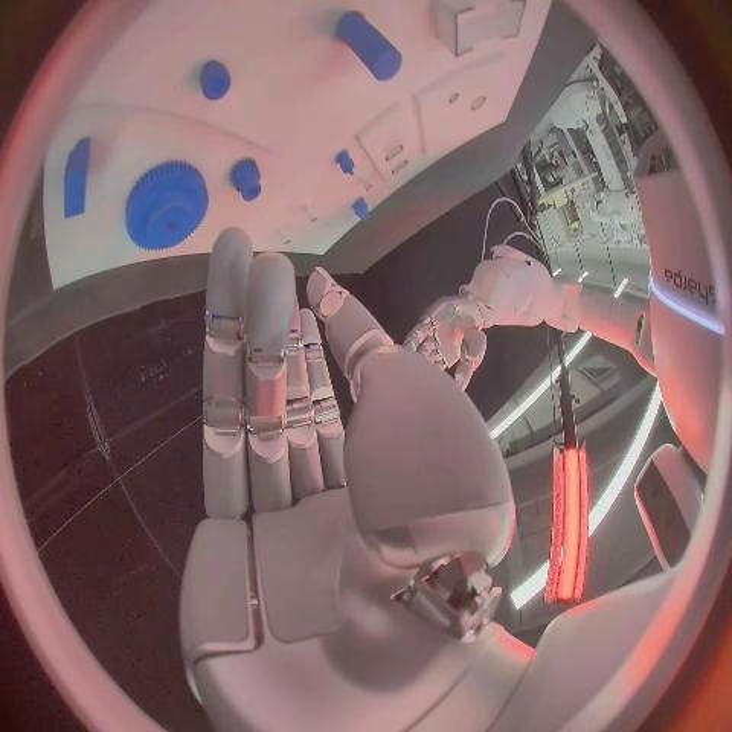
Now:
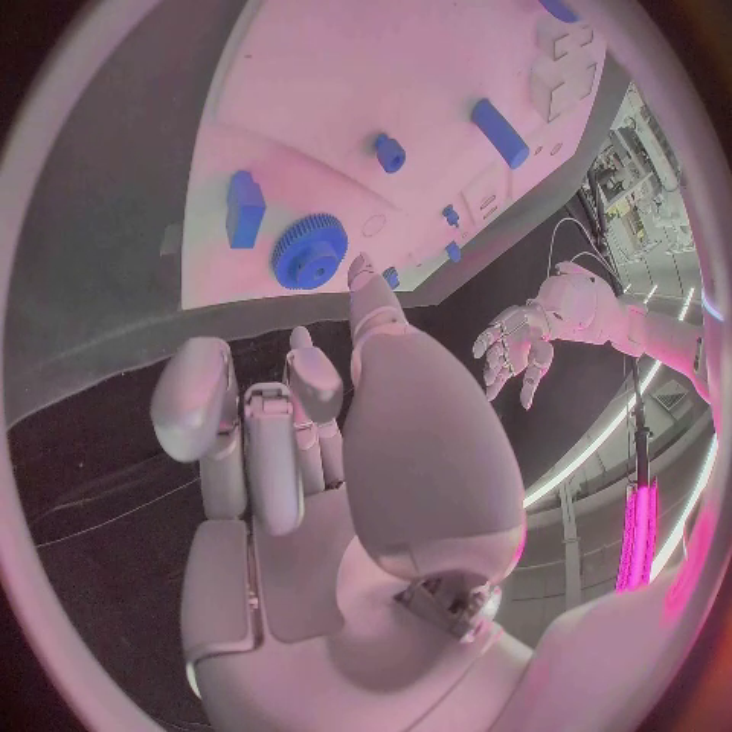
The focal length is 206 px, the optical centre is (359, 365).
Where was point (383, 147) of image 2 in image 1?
[207, 73]
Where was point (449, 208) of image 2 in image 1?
[343, 154]
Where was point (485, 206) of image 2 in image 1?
[392, 158]
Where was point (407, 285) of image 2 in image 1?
[313, 247]
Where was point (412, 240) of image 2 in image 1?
[302, 191]
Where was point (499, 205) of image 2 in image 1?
[410, 159]
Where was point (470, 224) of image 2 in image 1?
[377, 178]
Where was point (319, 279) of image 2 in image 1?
[174, 236]
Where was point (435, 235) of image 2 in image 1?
[331, 186]
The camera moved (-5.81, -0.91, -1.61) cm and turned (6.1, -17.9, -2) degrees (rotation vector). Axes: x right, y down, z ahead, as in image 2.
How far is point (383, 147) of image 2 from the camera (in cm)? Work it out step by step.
In image 1: (207, 73)
Lens distortion: too large to triangulate
Estimated depth ≈ 8.1 cm
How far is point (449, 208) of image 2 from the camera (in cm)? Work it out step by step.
In image 1: (343, 154)
Lens distortion: too large to triangulate
Estimated depth ≈ 19.3 cm
